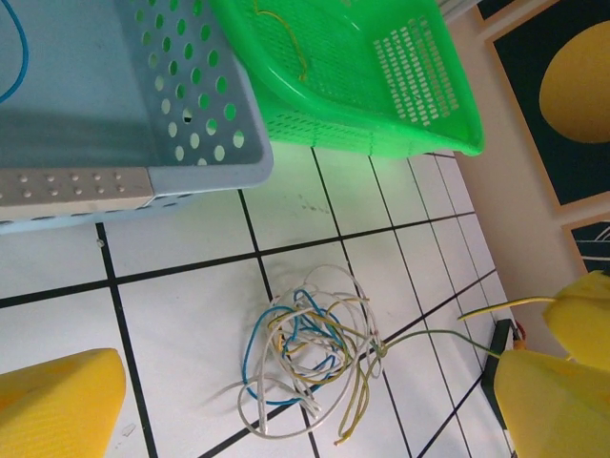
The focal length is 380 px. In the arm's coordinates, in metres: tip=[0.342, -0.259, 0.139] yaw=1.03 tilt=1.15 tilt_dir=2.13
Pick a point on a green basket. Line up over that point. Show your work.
Green basket: pixel (353, 75)
Going straight down, the gripper lands at: (109, 396)
Offset right in the image ≈ 0.188 m
Offset up in the image ≈ 0.361 m
Image right, in the arm's axes = (cos(yaw), sin(yaw)) = (cos(1.03), sin(1.03)) = (0.515, 0.857)
Image up, in the arm's axes = (-sin(yaw), cos(yaw)) = (-0.857, 0.515)
Move = offset right · image right + offset up · image up = 0.188 · (0.515, 0.857) + 0.361 · (-0.857, 0.515) = (-0.213, 0.347) m
Goal = tip + move = (0.342, -0.259) + (-0.213, 0.347) = (0.129, 0.088) m
Length of the move = √((-0.213)² + 0.347²) = 0.407 m
Lined up already (within 0.02 m)? 0.407 ≥ 0.02, so no
